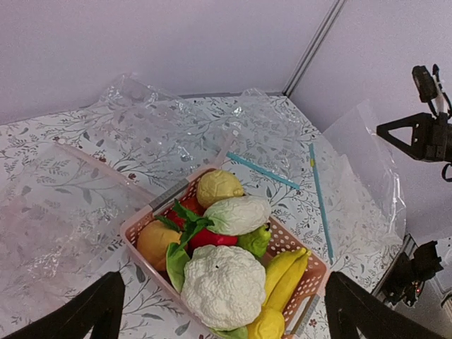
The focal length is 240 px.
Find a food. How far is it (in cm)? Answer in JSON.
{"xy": [219, 185], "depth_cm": 36.2}
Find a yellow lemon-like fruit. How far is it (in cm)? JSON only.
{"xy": [269, 325], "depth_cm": 26.5}
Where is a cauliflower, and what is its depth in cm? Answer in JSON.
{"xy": [223, 289], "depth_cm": 24.0}
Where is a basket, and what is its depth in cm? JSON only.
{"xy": [308, 291], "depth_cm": 35.6}
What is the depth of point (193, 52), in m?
0.596
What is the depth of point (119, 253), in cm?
35.3
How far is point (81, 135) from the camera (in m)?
0.468
